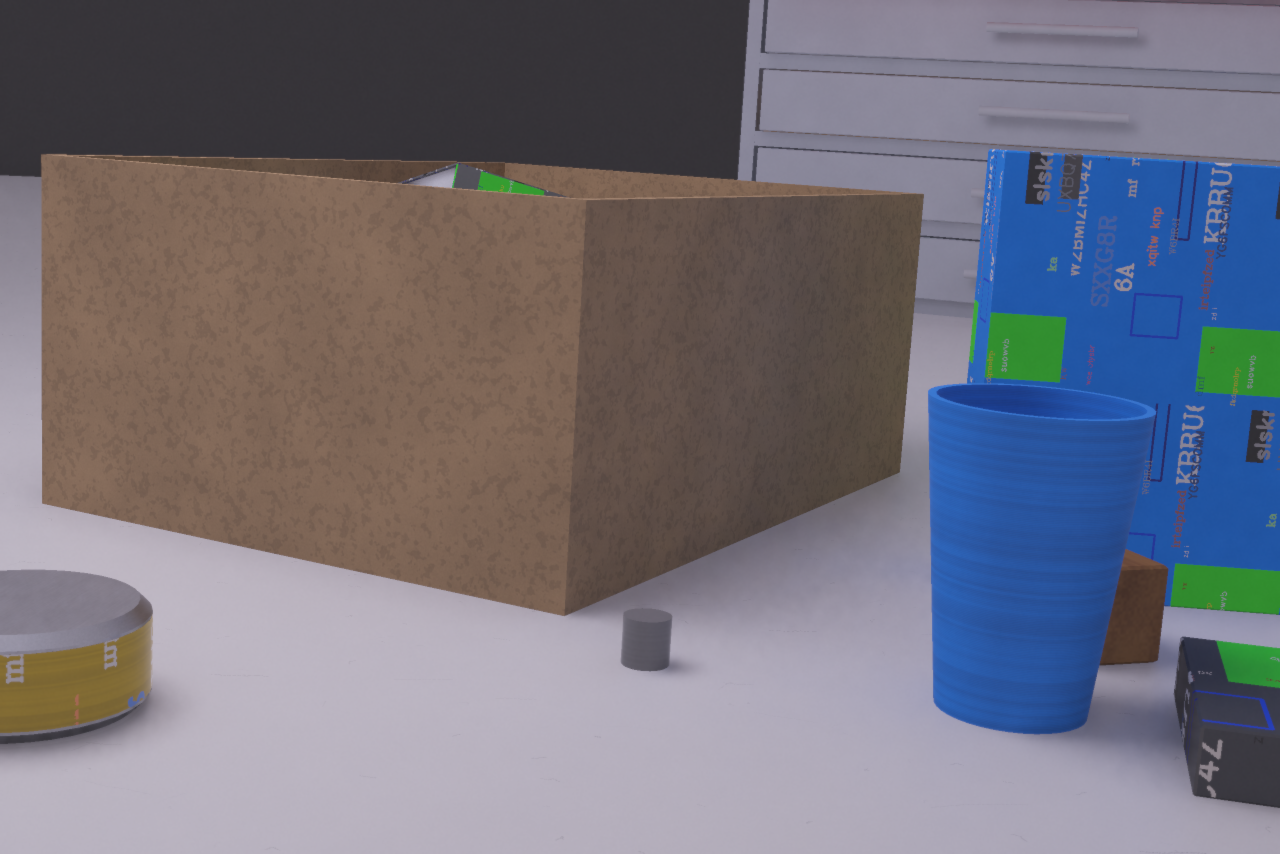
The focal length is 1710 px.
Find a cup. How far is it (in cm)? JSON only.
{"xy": [1027, 546], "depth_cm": 57.6}
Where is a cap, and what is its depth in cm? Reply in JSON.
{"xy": [646, 639], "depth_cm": 63.5}
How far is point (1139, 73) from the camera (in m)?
1.910
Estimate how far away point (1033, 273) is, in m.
0.753
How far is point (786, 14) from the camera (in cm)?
202.6
